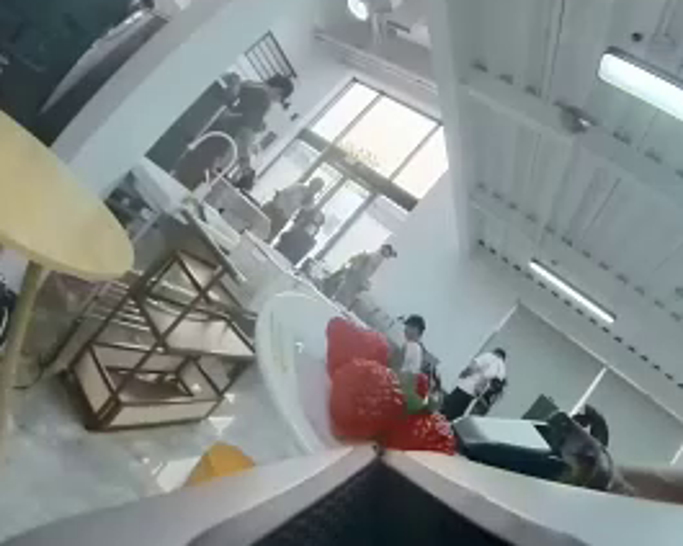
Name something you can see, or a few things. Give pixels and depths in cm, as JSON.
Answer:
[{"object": "strawberries", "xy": [369, 379], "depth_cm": 15.6}]

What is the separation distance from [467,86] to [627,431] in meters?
4.50

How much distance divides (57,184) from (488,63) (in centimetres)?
265.5

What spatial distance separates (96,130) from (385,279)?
14.384 feet

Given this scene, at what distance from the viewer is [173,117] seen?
1.30m

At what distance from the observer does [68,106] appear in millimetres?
1433

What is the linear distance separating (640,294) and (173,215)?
415.5 centimetres

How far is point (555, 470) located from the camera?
0.724ft

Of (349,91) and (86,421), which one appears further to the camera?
(349,91)

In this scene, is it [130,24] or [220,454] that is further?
[130,24]

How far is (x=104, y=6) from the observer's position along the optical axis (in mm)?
1141

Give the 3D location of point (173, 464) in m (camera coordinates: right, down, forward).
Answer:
(-0.636, 0.721, 1.351)

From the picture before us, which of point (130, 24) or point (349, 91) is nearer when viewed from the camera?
point (130, 24)

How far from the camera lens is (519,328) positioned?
463.2 cm

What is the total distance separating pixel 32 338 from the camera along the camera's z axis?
1229mm

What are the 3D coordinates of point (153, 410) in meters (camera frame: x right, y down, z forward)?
(-0.690, 0.504, 1.336)

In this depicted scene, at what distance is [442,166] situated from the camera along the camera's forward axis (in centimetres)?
528.1

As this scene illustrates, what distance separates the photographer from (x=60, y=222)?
0.59m
